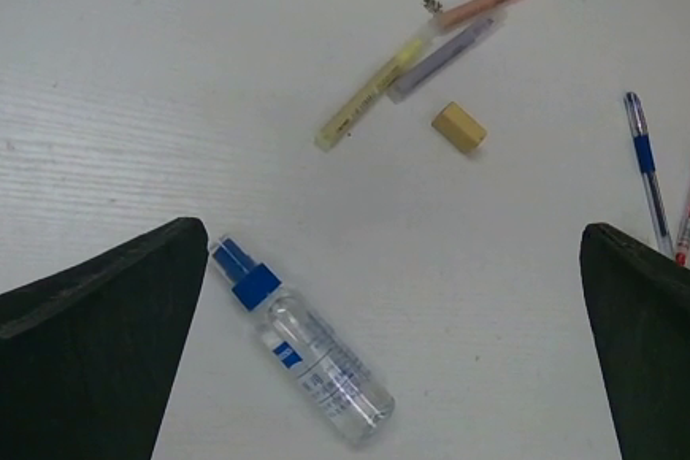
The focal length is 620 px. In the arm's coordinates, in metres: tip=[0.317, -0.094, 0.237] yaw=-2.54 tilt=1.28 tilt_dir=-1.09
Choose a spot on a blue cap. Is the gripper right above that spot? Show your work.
Blue cap: at (254, 279)
Going straight down, the gripper lands at: (254, 325)
Gap right in the picture ≈ -0.004 m
Gap up in the picture ≈ 0.023 m
Picture right, in the arm's axes = (cos(yaw), sin(yaw)) = (cos(-2.54), sin(-2.54)) = (-0.824, -0.566)
Picture up, in the arm's axes = (-sin(yaw), cos(yaw)) = (0.566, -0.824)
Move = gap right × picture right + gap up × picture up = -0.004 × (-0.824, -0.566) + 0.023 × (0.566, -0.824) = (0.016, -0.017) m
Target = tip + move = (0.317, -0.094) + (0.016, -0.017) = (0.333, -0.111) m
Length of the move = √(0.016² + (-0.017)²) = 0.023 m
Lined up (within 0.02 m)? 0.023 ≥ 0.02, so no
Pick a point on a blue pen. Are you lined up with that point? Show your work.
Blue pen: at (638, 129)
Going straight down, the gripper lands at: (254, 325)
Gap right in the picture ≈ 0.278 m
Gap up in the picture ≈ 0.162 m
Picture right, in the arm's axes = (cos(yaw), sin(yaw)) = (cos(-2.54), sin(-2.54)) = (-0.824, -0.566)
Picture up, in the arm's axes = (-sin(yaw), cos(yaw)) = (0.566, -0.824)
Move = gap right × picture right + gap up × picture up = 0.278 × (-0.824, -0.566) + 0.162 × (0.566, -0.824) = (-0.137, -0.291) m
Target = tip + move = (0.317, -0.094) + (-0.137, -0.291) = (0.180, -0.385) m
Length of the move = √((-0.137)² + (-0.291)²) = 0.322 m
Lined up (within 0.02 m)? 0.322 ≥ 0.02, so no
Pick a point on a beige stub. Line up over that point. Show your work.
Beige stub: at (456, 124)
Going straight down, the gripper lands at: (254, 325)
Gap right in the picture ≈ 0.114 m
Gap up in the picture ≈ 0.133 m
Picture right, in the arm's axes = (cos(yaw), sin(yaw)) = (cos(-2.54), sin(-2.54)) = (-0.824, -0.566)
Picture up, in the arm's axes = (-sin(yaw), cos(yaw)) = (0.566, -0.824)
Move = gap right × picture right + gap up × picture up = 0.114 × (-0.824, -0.566) + 0.133 × (0.566, -0.824) = (-0.019, -0.174) m
Target = tip + move = (0.317, -0.094) + (-0.019, -0.174) = (0.298, -0.268) m
Length of the move = √((-0.019)² + (-0.174)²) = 0.175 m
Lined up before the move (within 0.02 m)? 0.175 ≥ 0.02, so no
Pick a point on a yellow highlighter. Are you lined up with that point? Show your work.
Yellow highlighter: at (410, 53)
Going straight down, the gripper lands at: (254, 325)
Gap right in the picture ≈ 0.088 m
Gap up in the picture ≈ 0.188 m
Picture right, in the arm's axes = (cos(yaw), sin(yaw)) = (cos(-2.54), sin(-2.54)) = (-0.824, -0.566)
Picture up, in the arm's axes = (-sin(yaw), cos(yaw)) = (0.566, -0.824)
Move = gap right × picture right + gap up × picture up = 0.088 × (-0.824, -0.566) + 0.188 × (0.566, -0.824) = (0.034, -0.205) m
Target = tip + move = (0.317, -0.094) + (0.034, -0.205) = (0.351, -0.299) m
Length of the move = √(0.034² + (-0.205)²) = 0.208 m
Lined up (within 0.02 m)? 0.208 ≥ 0.02, so no
